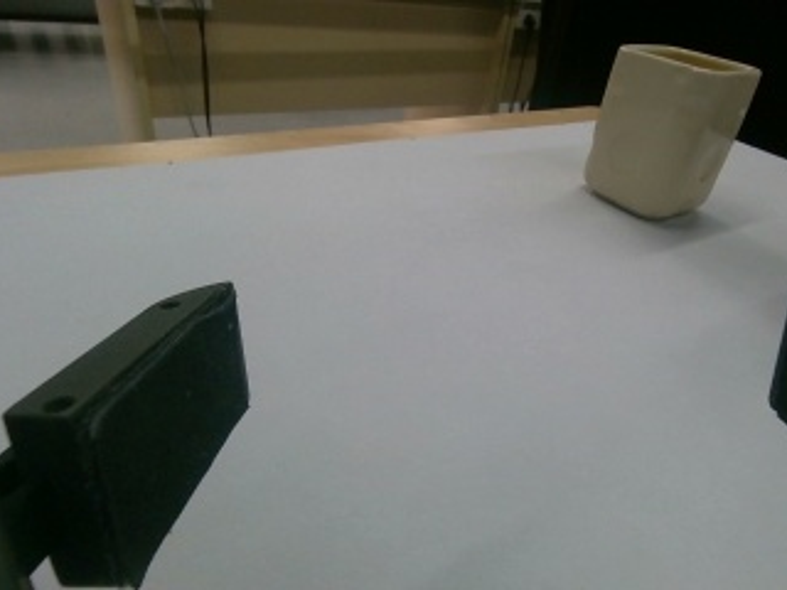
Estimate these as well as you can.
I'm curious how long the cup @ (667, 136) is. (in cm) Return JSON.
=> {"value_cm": 13.3}
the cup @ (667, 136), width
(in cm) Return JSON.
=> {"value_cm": 9.4}
